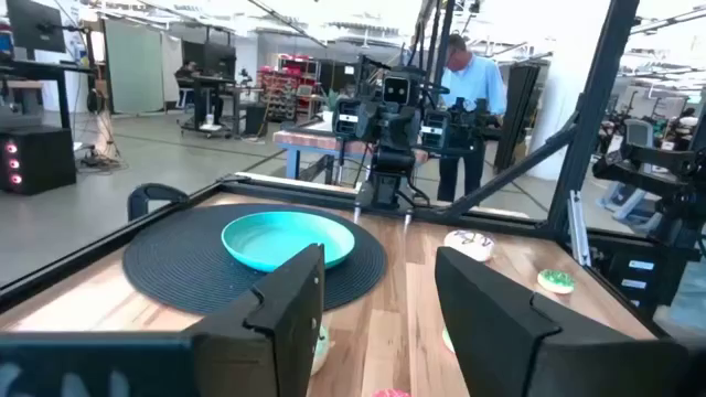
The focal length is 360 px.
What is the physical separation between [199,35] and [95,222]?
3.424 m

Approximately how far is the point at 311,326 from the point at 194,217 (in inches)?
24.64

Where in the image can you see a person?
[469,88]

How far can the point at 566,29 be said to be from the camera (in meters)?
3.919

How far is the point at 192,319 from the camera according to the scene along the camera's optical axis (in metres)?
0.383

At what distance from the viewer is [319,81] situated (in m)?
4.764

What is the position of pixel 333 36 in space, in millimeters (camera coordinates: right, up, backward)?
(-288, 2131, -4605)

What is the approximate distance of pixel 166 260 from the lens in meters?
0.488

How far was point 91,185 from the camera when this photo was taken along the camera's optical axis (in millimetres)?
3378

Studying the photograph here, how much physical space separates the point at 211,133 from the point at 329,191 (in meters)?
4.961

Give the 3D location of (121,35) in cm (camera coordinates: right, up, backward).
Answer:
(-302.5, 214.3, -456.4)

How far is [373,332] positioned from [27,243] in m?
2.847

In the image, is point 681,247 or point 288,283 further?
point 681,247

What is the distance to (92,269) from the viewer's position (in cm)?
45.1

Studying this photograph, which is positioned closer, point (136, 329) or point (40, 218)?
point (136, 329)

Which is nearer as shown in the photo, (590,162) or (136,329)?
(136,329)

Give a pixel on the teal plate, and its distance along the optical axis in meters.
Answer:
[289, 239], 0.593 meters

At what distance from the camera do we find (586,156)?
68.2 cm

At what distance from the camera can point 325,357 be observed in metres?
0.352
